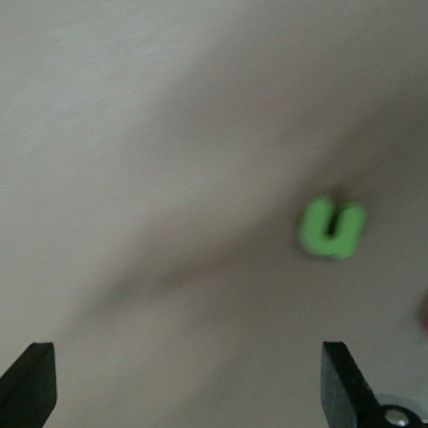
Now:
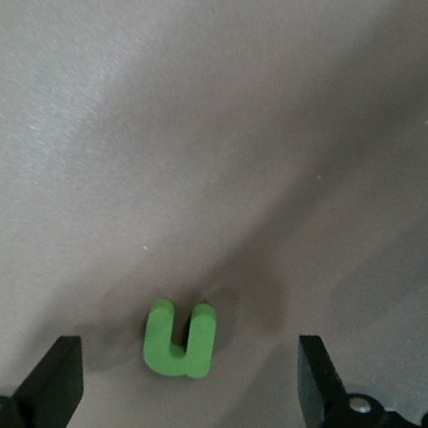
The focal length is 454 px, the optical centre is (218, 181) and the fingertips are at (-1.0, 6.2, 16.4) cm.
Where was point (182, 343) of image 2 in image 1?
[329, 230]
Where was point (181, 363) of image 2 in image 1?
[329, 245]
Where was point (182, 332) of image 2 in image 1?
[331, 222]
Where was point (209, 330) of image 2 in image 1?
[355, 221]
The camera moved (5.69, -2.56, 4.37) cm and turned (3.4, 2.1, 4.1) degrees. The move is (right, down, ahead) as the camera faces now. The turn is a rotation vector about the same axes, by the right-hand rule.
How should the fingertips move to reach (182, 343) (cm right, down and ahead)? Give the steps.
In image 1: (329, 230)
Lens distortion: small
Corrected for the turn = (329, 230) rotated by (-3.4, -2.1, -4.1) degrees = (316, 249)
Parallax in x = 316 − 182 = 134 px
Pixels from centre = 316 − 218 = 98 px
Depth = (focal length × move right − pixels from centre × move ahead) / parallax = (454 × 5.69 − 98 × 4.37) / 134 = (2583.26 − 428.26) / 134 = 2155 / 134 = 16.1 cm
Right of the camera = (x − centre x) × depth / focal length = (182 − 218) × 16.1 / 454 = -1.3 cm
Down from the camera = (y − centre y) × depth / focal length = (343 − 181) × 16.1 / 454 = 5.7 cm
From the fingertips = (right, down, depth) − fingertips = (-1.3, 5.7, 16.1) − (-1.0, 6.2, 16.4) = (-0.3, -0.5, -0.3) cm
Between the fingers? yes
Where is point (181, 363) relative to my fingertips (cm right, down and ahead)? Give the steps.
In image 1: (329, 245)
Lens distortion: small
Corrected for the turn = (329, 245) rotated by (-3.4, -2.1, -4.1) degrees = (318, 265)
Parallax in x = 318 − 181 = 137 px
Pixels from centre = 318 − 218 = 100 px
Depth = (focal length × move right − pixels from centre × move ahead) / parallax = (454 × 5.69 − 100 × 4.37) / 137 = (2583.26 − 437) / 137 = 2146.26 / 137 = 15.7 cm
Right of the camera = (x − centre x) × depth / focal length = (181 − 218) × 15.7 / 454 = -1.3 cm
Down from the camera = (y − centre y) × depth / focal length = (363 − 181) × 15.7 / 454 = 6.3 cm
From the fingertips = (right, down, depth) − fingertips = (-1.3, 6.3, 15.7) − (-1.0, 6.2, 16.4) = (-0.3, 0.1, -0.7) cm
Between the fingers? yes
